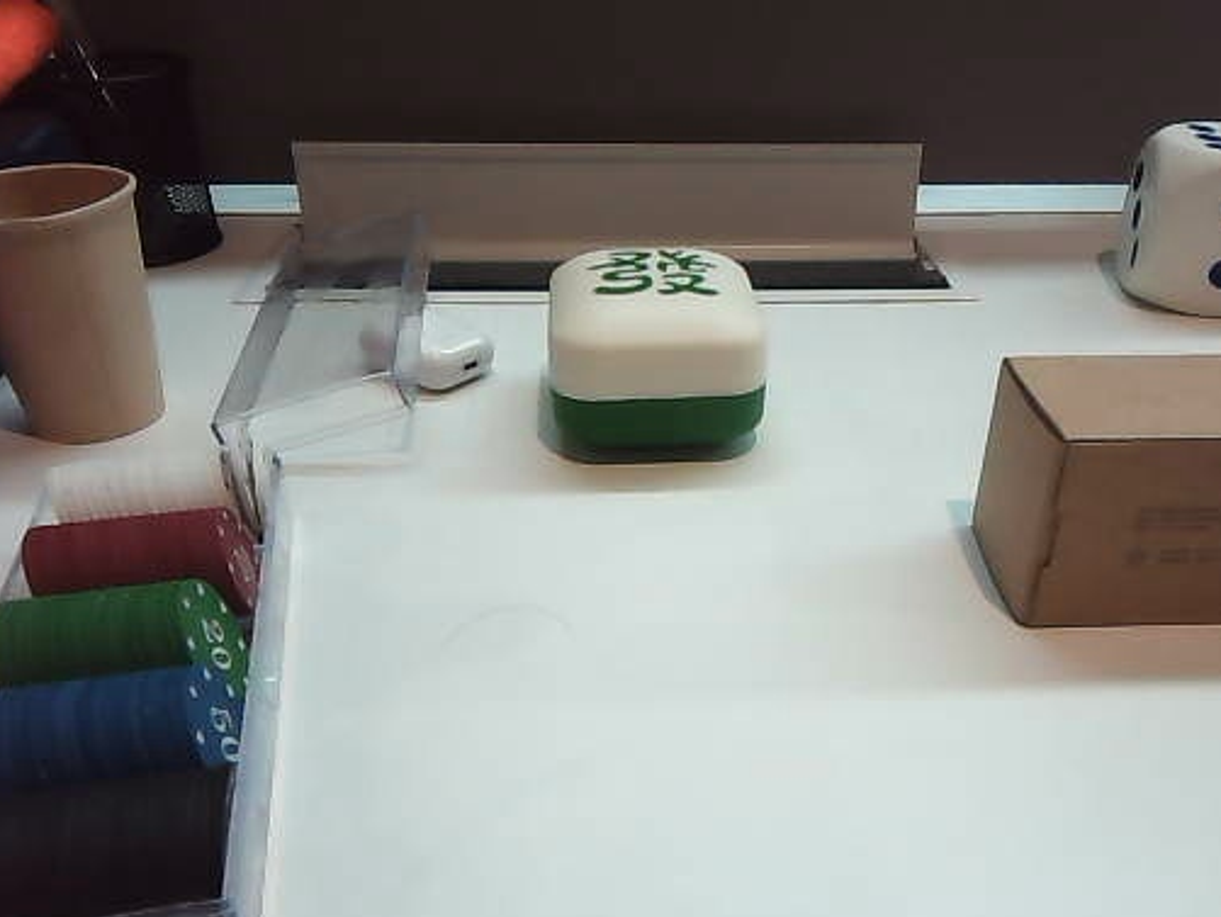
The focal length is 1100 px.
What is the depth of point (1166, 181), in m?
0.566
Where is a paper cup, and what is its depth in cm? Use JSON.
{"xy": [44, 237], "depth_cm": 40.3}
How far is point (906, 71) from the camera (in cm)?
66.7
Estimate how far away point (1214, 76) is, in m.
0.680
